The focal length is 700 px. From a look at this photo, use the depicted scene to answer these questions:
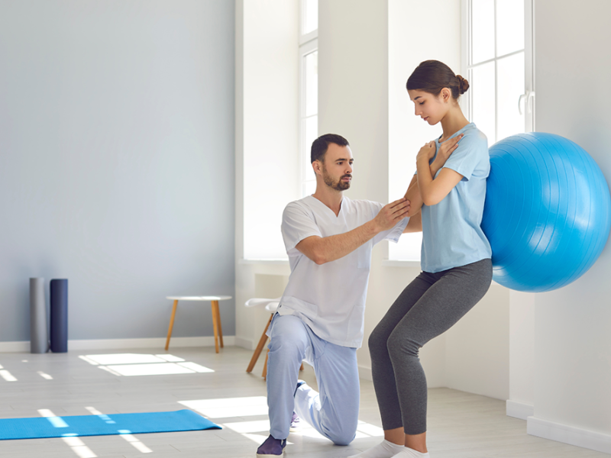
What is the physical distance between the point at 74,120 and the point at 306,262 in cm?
411

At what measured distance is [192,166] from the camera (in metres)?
6.51

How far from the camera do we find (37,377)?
4452 mm

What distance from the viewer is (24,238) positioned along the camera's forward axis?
5958 mm

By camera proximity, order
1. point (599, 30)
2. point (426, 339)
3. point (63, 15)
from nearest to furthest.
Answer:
point (426, 339), point (599, 30), point (63, 15)

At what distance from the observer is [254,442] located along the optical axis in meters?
2.74

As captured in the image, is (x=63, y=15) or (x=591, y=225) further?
(x=63, y=15)

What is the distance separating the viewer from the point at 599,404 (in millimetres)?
2540

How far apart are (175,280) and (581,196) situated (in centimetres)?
467

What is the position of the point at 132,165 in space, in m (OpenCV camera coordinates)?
(-1.54, -0.57, 6.29)

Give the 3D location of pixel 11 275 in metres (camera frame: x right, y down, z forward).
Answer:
(-2.46, 0.39, 5.92)

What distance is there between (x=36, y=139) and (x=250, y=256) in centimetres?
211

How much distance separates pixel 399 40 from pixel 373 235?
2.26 m

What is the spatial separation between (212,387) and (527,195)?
8.13ft

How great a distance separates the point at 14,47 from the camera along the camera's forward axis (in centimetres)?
597

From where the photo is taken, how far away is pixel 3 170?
19.4 feet

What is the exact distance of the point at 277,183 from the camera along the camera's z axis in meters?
6.59

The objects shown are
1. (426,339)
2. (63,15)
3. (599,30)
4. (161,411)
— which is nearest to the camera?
(426,339)

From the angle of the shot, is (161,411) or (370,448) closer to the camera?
(370,448)

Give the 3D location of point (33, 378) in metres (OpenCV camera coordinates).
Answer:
(-1.69, 0.93, 4.39)

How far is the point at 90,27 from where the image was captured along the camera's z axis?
20.4 ft

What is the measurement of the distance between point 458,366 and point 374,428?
1182 mm

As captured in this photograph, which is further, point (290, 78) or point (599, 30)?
point (290, 78)
